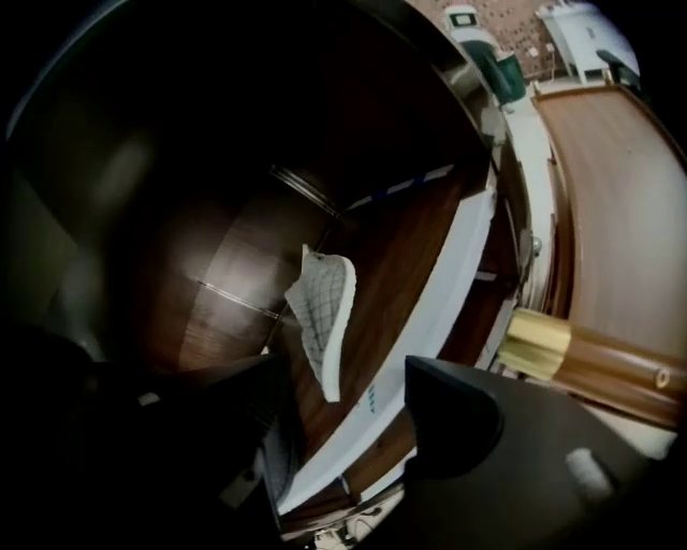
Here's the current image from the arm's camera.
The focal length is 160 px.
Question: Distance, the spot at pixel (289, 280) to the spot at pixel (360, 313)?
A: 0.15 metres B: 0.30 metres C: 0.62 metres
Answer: B

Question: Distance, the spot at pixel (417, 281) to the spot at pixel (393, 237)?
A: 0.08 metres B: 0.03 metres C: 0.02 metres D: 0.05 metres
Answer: A

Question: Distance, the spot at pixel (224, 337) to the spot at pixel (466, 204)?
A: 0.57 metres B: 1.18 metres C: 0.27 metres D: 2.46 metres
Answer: A

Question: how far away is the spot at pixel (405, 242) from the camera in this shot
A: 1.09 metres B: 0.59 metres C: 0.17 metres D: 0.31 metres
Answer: C

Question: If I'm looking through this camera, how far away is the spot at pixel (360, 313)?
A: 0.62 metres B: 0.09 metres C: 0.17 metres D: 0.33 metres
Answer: C

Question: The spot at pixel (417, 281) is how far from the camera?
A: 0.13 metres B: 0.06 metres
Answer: A

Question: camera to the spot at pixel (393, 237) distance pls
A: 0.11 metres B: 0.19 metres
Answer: B

